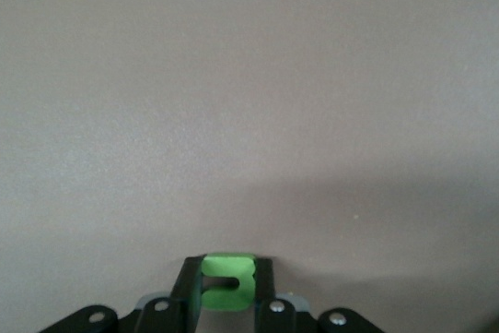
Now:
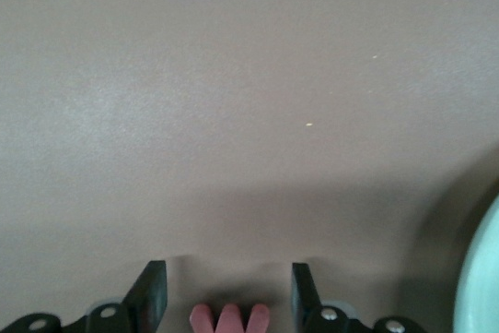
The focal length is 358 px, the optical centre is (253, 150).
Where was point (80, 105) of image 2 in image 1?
[60, 281]
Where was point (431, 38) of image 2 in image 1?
[418, 190]
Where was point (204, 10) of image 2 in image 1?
[174, 177]
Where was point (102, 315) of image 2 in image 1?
on the gripper
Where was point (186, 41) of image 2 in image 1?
[158, 210]
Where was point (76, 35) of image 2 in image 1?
[53, 210]
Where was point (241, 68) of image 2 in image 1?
[215, 237]
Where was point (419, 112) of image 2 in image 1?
[410, 274]
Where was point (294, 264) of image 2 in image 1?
on the gripper
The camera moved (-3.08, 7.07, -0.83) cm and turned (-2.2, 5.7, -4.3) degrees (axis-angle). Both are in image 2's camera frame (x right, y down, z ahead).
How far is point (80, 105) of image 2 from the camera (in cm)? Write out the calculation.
Match in image 1: (60, 281)
Lens distortion: small
Without the rotation = (60, 281) rotated by (2.2, -5.7, 4.3) degrees = (5, 256)
Disparity in y = 256 - 105 = 151 px
Pixels from centre = 256 - 150 = 106 px
Depth = (focal length · move down - pixels from centre · move ahead) / disparity = (358 · 7.07 - 106 · (-0.83)) / 151 = (2531.06 - (-87.98)) / 151 = 2619.04 / 151 = 17.3 cm
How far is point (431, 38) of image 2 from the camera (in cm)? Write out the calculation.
Match in image 1: (418, 190)
Lens distortion: small
Without the rotation = (418, 190) rotated by (2.2, -5.7, 4.3) degrees = (373, 185)
Disparity in y = 185 - 38 = 147 px
Pixels from centre = 185 - 150 = 35 px
Depth = (focal length · move down - pixels from centre · move ahead) / disparity = (358 · 7.07 - 35 · (-0.83)) / 147 = (2531.06 - (-29.05)) / 147 = 2560.11 / 147 = 17.4 cm
